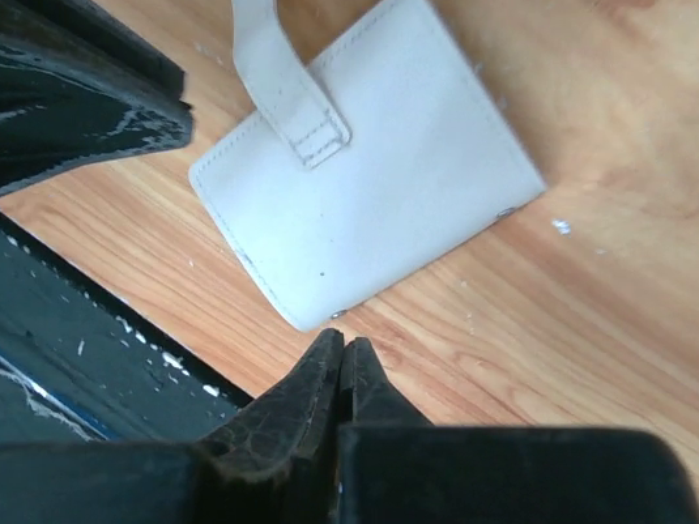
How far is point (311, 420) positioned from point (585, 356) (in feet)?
0.48

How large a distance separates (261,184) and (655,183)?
0.13 m

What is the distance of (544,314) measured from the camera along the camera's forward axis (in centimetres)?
20.2

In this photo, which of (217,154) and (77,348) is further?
(77,348)

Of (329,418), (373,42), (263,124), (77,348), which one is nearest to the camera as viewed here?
(329,418)

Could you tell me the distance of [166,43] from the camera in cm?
22.0

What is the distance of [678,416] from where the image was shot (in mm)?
196

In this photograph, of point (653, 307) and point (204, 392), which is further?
point (204, 392)

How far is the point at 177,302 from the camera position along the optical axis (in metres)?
0.25

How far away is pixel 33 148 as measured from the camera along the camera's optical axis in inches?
5.38

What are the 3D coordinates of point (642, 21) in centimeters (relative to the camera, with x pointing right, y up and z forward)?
(9.0, 7.4, 16.9)

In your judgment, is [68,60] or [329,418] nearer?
[329,418]

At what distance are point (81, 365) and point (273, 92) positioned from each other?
0.18m

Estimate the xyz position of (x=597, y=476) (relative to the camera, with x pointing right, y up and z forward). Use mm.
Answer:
(14, -12, 31)

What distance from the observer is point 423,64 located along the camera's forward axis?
16.8cm

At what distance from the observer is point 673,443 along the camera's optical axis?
0.653 ft

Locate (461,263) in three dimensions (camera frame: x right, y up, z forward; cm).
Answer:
(4.2, -0.1, 20.6)

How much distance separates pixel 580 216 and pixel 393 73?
8.0 centimetres

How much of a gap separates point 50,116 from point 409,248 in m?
0.11

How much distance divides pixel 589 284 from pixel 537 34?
3.37 inches

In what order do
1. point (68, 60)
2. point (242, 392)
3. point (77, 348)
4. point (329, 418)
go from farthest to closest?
point (77, 348), point (242, 392), point (68, 60), point (329, 418)

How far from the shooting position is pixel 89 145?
0.469ft

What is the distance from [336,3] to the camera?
0.645 feet
